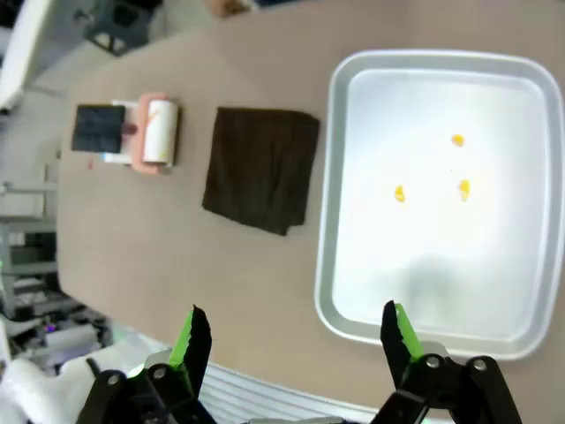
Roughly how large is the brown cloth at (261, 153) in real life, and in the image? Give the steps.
Real size ~ 16.6 cm
Opposite edges: (250, 225), (269, 110)
Apparent size = sqrt((269 - 250)**2 + (225 - 110)**2) = 117 px
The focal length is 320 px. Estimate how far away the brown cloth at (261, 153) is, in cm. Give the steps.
Depth = focal length * real size / apparent size = 320 * 16.6 / 117 = 45.4 cm
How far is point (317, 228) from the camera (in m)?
0.42
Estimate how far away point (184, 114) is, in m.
0.52
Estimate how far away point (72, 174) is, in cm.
69.7
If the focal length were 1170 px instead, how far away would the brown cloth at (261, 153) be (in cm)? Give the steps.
Depth = focal length * real size / apparent size = 1170 * 16.6 / 117 = 166.0 cm
